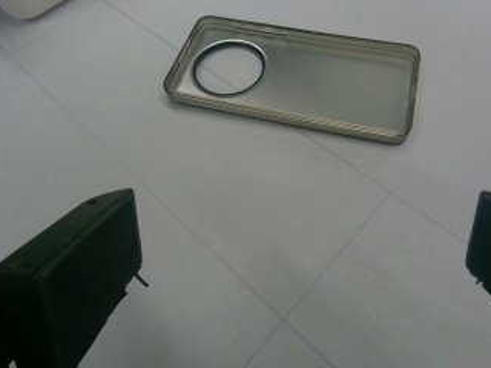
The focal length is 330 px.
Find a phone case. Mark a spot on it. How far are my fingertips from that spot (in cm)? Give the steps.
Where the fingertips would meet: pixel (297, 203), depth ≈ 11.2 cm
Phone case: pixel (292, 77), depth ≈ 23.8 cm
Ahead = object depth − fingertip depth = 23.8 − 11.2 = 12.6 cm
Right of the fingertips ≈ 0.6 cm
Down from the fingertips ≈ -8.3 cm
Straight-line distance = √(ahead² + right² + down²) = √(12.6² + 0.6² + (-8.3)²) = 15.1 cm
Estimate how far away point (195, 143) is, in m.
0.22
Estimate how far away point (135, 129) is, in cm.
23.0
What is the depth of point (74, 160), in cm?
22.3
